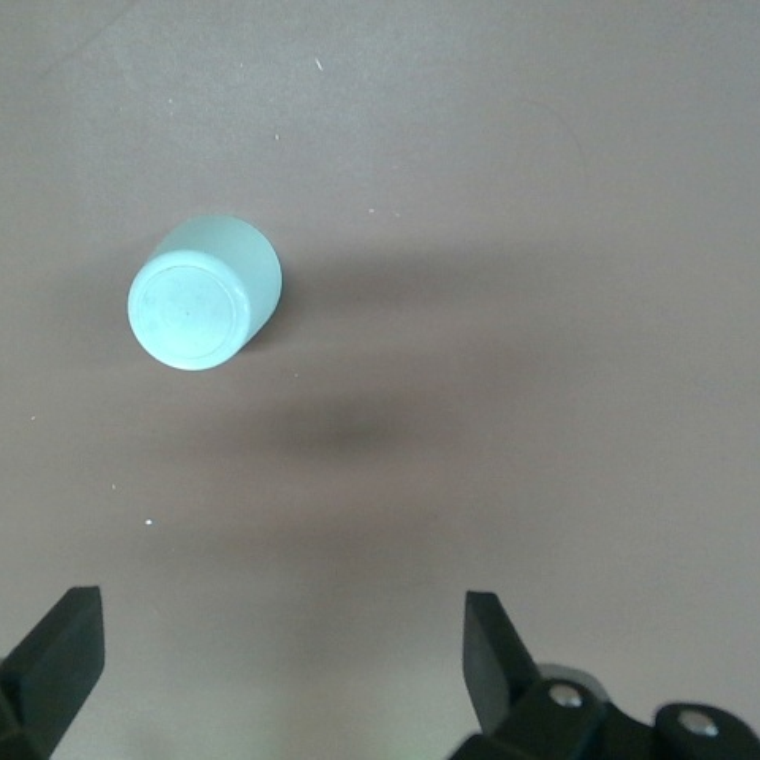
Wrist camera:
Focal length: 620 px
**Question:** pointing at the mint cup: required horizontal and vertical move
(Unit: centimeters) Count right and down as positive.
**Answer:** (-4.4, -8.6)

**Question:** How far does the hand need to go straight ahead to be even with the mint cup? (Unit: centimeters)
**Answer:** 12.4

